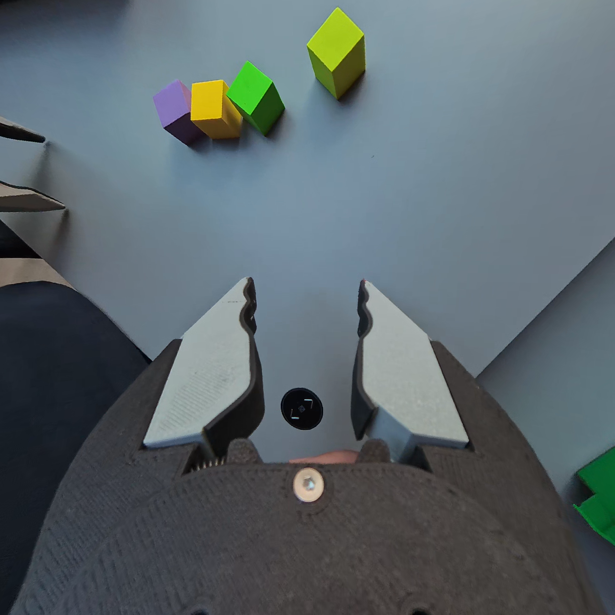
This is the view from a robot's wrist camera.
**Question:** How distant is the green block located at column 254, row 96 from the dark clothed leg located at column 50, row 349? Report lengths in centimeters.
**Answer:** ~24.9 centimeters

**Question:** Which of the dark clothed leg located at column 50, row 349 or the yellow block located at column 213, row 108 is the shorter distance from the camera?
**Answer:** The yellow block is the nearer one.

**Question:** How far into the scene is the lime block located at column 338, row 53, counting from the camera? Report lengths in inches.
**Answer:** Its depth is about 6.1 inches.

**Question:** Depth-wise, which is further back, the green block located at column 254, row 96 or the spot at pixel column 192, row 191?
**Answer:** The spot at pixel column 192, row 191 is further away.

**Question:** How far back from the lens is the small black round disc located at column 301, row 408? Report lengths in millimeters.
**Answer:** That's 208 millimeters.

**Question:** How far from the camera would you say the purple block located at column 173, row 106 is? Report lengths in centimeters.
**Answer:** Estimated at 18.8 centimeters.

